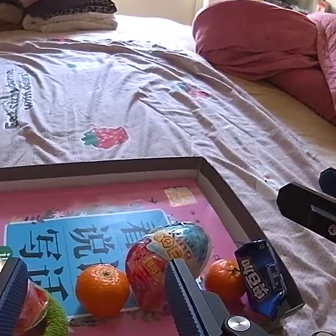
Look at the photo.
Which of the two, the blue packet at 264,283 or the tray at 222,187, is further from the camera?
the tray

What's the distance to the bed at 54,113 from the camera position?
0.460 metres

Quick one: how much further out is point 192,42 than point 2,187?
0.783 metres

